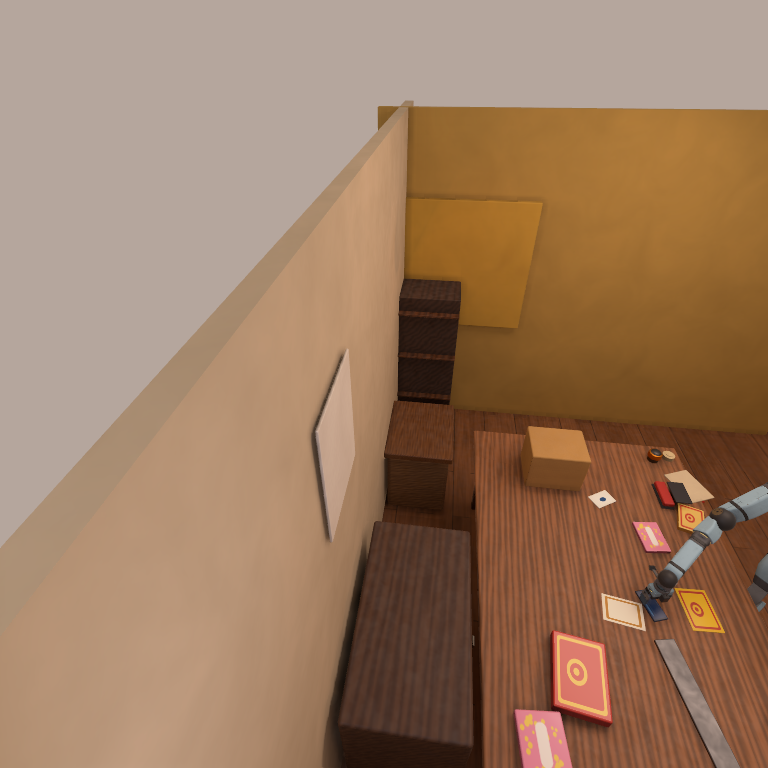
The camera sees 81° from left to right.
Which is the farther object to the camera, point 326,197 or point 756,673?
point 756,673

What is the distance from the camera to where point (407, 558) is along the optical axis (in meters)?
2.179

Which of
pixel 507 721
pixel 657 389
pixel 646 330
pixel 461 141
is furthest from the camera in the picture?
pixel 657 389

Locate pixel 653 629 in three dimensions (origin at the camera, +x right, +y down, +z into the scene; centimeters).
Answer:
(122.4, 111.5, 203.6)

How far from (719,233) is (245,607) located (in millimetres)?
3710

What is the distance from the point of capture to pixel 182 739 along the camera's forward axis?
62.3 centimetres

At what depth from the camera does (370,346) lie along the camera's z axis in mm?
2076

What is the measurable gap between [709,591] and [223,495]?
8.191 ft

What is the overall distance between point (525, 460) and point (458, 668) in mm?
1269

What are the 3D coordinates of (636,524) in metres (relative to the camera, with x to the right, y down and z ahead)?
(1.380, 0.768, 2.448)

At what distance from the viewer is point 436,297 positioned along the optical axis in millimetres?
3276

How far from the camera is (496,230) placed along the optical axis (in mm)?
3235

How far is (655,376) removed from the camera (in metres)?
3.830

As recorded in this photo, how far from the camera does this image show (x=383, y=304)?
7.955 ft

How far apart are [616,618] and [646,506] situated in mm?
759

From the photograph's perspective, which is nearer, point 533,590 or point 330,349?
point 330,349

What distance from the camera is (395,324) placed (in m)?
3.176

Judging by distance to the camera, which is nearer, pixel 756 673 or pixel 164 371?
pixel 164 371

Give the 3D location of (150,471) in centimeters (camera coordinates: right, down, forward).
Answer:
(-26.2, 9.8, 50.3)

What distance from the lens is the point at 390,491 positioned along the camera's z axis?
3341 millimetres

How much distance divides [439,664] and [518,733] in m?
0.364

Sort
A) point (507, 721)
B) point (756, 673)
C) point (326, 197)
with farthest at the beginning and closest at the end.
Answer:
1. point (756, 673)
2. point (507, 721)
3. point (326, 197)

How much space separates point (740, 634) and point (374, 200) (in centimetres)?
251.0
